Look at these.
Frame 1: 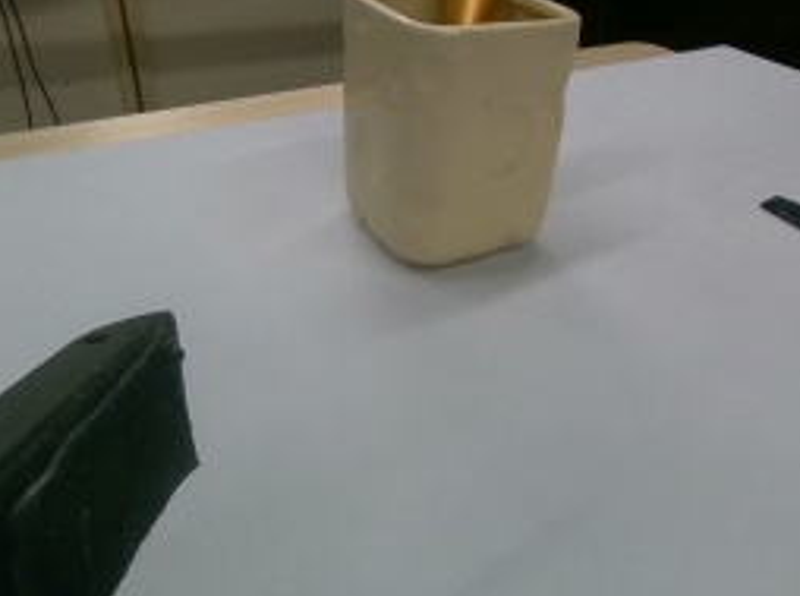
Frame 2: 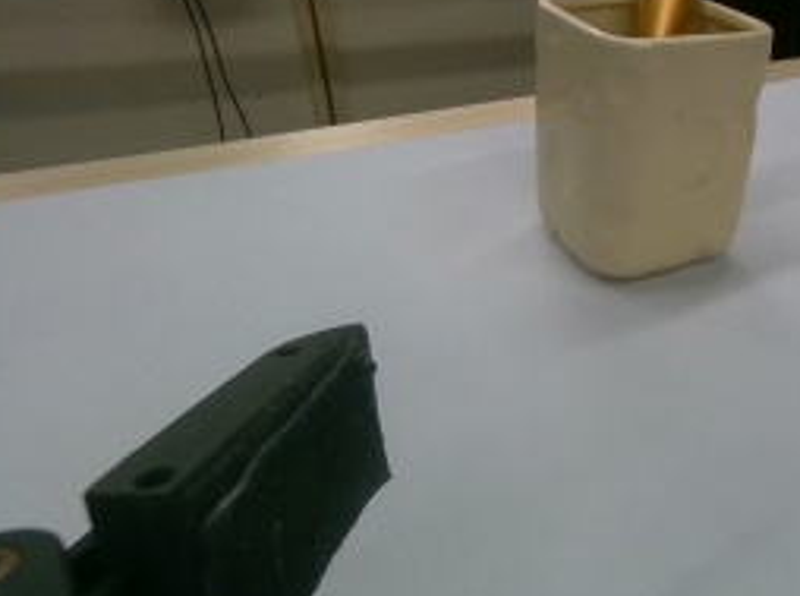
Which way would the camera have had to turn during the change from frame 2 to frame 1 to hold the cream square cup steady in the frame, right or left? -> Left.
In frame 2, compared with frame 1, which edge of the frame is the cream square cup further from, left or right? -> Left.
